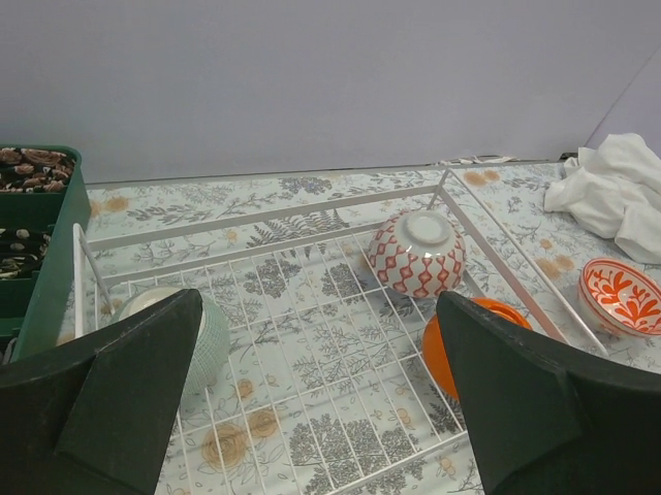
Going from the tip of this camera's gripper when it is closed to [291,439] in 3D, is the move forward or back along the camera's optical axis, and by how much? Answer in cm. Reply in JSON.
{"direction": "forward", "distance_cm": 23.2}

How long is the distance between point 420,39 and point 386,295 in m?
0.356

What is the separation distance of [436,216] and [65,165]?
1.450 ft

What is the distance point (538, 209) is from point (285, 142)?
0.436 meters

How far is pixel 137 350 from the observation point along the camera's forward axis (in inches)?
3.95

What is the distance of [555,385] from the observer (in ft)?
0.247

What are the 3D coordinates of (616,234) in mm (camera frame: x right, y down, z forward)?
(458, -26, 625)

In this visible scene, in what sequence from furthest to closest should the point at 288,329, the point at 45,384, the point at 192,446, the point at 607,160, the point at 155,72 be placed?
1. the point at 607,160
2. the point at 155,72
3. the point at 288,329
4. the point at 192,446
5. the point at 45,384

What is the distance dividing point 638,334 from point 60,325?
2.100ft

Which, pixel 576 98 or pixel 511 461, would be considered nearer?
pixel 511 461

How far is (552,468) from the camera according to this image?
77 millimetres

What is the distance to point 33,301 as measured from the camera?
0.342 metres

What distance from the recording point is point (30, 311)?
33.5cm

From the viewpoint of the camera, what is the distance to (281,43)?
0.509 metres

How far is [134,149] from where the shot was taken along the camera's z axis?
0.560 meters

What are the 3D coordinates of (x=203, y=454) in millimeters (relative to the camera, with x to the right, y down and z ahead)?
(-107, 183, 362)

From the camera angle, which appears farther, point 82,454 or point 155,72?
point 155,72

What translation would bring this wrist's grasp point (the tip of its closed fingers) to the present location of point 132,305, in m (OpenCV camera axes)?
(-0.156, 0.027, 0.185)

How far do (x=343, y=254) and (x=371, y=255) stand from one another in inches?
2.75

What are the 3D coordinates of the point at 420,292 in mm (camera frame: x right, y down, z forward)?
(109, 46, 448)

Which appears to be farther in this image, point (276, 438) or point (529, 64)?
point (529, 64)

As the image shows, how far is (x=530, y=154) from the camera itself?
0.807m

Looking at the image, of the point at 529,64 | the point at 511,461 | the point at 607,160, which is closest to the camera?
the point at 511,461

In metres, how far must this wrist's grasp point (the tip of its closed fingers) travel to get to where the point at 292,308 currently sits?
0.332

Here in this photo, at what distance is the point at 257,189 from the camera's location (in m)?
0.601

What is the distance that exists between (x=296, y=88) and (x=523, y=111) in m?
0.422

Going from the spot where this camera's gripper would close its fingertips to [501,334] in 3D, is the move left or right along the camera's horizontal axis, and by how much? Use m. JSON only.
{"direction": "right", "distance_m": 0.046}
